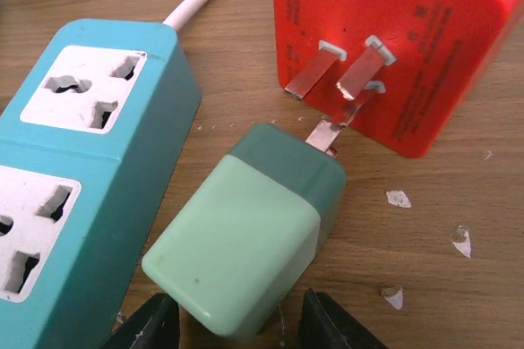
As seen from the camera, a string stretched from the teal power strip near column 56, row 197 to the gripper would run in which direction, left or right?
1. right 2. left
1
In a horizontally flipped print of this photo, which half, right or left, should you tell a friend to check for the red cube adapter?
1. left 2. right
1
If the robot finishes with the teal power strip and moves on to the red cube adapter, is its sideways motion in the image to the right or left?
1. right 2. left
1
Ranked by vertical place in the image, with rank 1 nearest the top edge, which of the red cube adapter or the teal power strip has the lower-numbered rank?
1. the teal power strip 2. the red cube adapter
2
